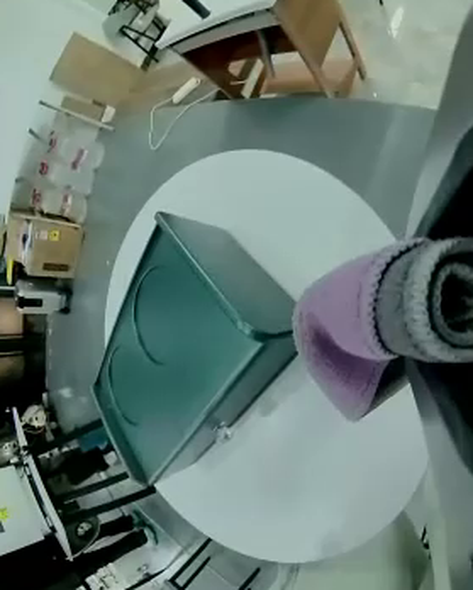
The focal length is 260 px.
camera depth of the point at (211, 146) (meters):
1.23
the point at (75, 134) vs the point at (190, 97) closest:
point at (190, 97)
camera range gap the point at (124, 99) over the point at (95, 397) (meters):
2.04
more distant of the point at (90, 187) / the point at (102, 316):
point at (90, 187)
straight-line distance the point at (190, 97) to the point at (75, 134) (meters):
1.31
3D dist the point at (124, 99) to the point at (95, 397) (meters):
3.20
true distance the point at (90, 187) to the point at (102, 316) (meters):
1.31
